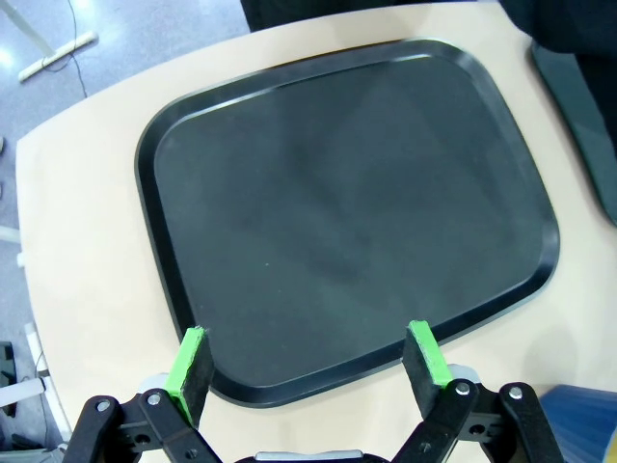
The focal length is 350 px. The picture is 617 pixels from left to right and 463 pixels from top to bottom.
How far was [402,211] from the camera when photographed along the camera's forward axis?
276mm

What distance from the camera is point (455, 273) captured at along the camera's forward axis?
0.270 metres

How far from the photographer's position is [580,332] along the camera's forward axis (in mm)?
270

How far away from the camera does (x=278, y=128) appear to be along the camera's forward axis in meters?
0.284

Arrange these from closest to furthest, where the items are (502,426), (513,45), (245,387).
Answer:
(502,426)
(245,387)
(513,45)

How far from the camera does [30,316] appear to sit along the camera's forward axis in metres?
1.030

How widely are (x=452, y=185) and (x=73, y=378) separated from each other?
0.380 m

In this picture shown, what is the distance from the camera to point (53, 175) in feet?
0.903

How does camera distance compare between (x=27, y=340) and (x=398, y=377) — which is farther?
(x=27, y=340)

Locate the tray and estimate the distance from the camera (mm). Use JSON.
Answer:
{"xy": [347, 213], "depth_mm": 275}

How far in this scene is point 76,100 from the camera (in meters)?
1.207

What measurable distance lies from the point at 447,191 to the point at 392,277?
0.292 ft

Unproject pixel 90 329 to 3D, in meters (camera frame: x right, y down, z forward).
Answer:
(-0.189, 0.080, 0.256)

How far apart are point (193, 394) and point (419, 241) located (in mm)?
218

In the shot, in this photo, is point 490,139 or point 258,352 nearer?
point 258,352

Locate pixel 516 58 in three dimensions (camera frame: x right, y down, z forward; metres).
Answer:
(0.241, -0.206, 0.314)

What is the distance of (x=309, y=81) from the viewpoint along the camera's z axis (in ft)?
0.957

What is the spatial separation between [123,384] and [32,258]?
153 millimetres
